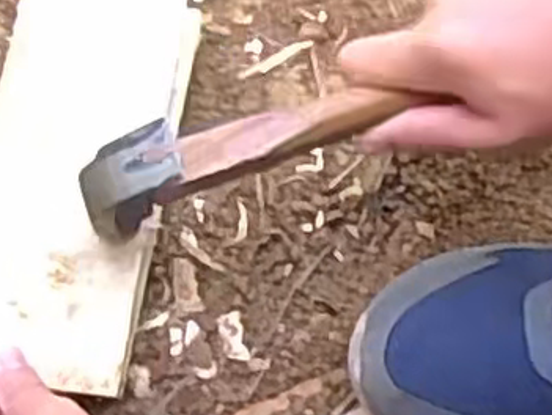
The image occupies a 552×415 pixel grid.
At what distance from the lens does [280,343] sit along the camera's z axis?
20.28 inches

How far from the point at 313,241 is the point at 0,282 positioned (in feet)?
0.513

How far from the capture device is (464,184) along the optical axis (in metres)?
0.542

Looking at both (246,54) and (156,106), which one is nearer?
(156,106)

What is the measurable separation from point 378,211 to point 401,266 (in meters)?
0.031

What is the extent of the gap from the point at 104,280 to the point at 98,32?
0.428ft

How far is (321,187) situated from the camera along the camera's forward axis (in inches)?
21.21

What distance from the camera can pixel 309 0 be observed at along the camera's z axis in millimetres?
599

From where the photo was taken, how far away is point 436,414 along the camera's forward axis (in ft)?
1.481

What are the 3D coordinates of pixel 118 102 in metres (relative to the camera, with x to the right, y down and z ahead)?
(-0.079, -0.053, 0.517)

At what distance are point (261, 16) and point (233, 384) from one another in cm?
20.9

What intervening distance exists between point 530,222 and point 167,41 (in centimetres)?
20.5

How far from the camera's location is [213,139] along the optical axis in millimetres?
437

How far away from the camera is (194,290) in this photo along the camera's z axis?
1.719 feet

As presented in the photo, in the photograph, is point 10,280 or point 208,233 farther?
point 208,233

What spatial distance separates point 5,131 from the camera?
508mm

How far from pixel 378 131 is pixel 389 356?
3.82 inches

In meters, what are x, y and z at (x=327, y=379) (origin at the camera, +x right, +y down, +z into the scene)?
(0.024, 0.083, 0.513)

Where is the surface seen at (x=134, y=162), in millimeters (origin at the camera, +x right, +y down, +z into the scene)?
(-56, -18, 411)

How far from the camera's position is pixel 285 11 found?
0.591 metres
